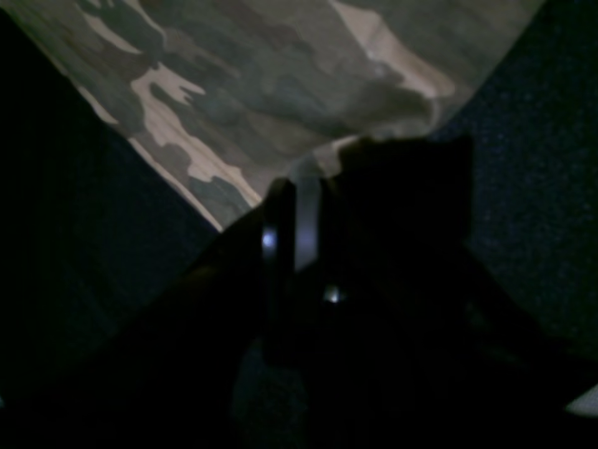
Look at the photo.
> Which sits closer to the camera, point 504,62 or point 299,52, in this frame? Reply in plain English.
It's point 504,62.
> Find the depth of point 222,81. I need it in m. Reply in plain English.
The camera is 0.142 m from point 222,81.
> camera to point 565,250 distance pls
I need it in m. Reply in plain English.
That's 0.091 m.
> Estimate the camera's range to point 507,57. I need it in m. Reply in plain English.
Its depth is about 0.090 m.
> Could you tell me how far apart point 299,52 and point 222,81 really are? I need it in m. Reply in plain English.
It comes to 0.039 m.
